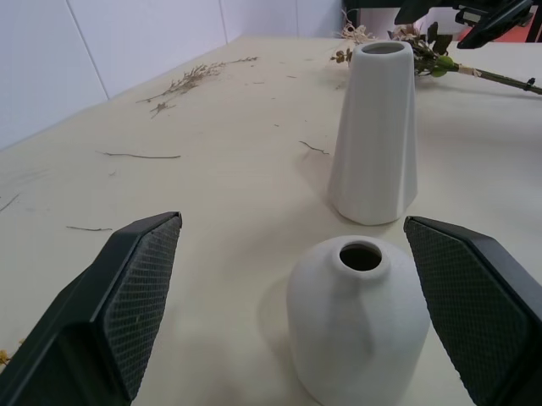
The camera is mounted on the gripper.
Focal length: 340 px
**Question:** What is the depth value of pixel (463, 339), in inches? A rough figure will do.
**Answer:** 3 inches

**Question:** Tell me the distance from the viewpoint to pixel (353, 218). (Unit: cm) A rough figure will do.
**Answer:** 30 centimetres

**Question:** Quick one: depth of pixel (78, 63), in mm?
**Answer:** 643 millimetres

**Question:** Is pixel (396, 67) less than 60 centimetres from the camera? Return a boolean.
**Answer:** true

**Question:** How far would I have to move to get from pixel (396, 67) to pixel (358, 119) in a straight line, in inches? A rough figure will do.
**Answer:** 2 inches

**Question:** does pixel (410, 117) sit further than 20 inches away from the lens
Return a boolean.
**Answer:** false

